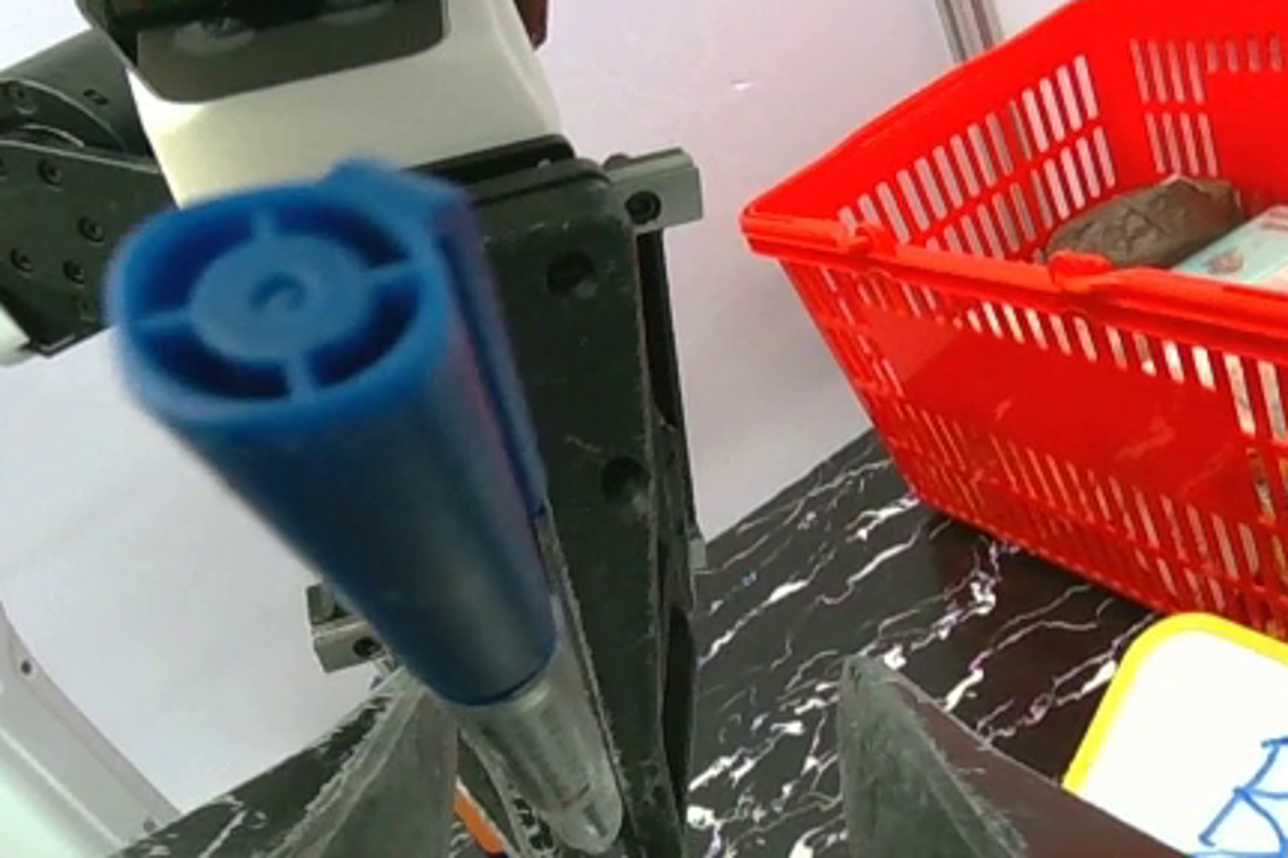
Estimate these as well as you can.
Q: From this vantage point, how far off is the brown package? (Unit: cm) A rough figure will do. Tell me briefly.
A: Estimated at 72 centimeters.
